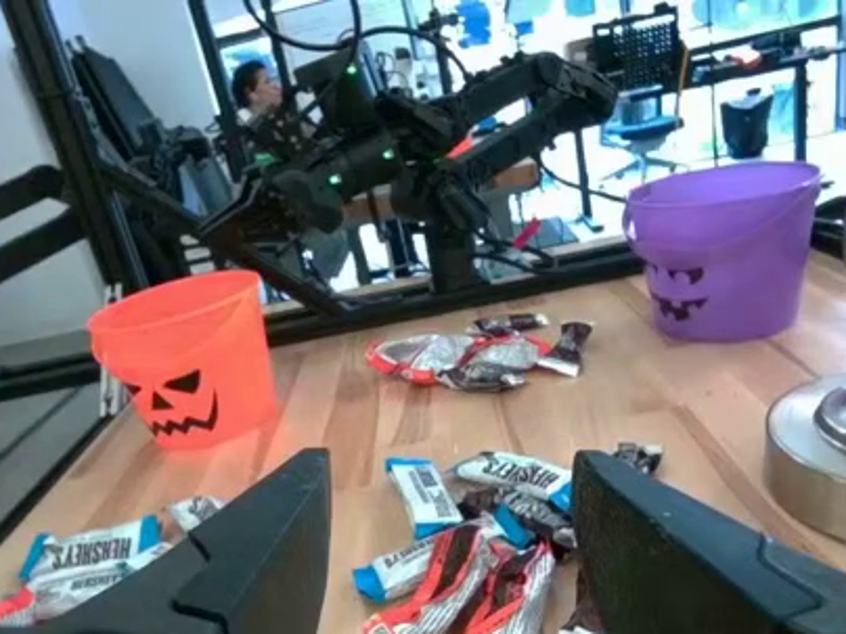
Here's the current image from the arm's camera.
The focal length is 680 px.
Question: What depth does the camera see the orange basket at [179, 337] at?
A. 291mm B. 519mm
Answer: B

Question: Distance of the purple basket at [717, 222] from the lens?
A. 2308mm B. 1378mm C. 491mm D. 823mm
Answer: C

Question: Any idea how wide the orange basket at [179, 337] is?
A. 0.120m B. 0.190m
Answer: A

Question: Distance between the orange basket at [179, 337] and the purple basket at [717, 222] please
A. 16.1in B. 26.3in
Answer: A

